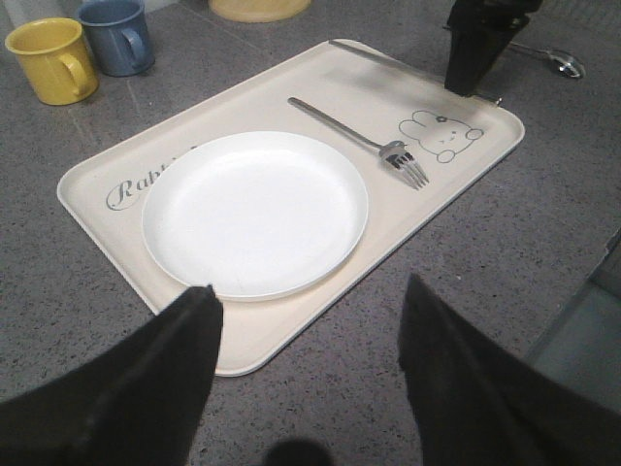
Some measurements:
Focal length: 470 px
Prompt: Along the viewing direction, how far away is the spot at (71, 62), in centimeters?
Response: 49

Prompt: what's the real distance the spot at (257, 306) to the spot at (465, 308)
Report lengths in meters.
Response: 0.15

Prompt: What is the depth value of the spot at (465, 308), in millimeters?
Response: 343

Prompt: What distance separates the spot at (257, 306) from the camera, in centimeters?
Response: 34

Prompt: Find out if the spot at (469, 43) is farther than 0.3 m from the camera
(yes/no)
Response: Yes.

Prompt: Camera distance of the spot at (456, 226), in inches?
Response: 16

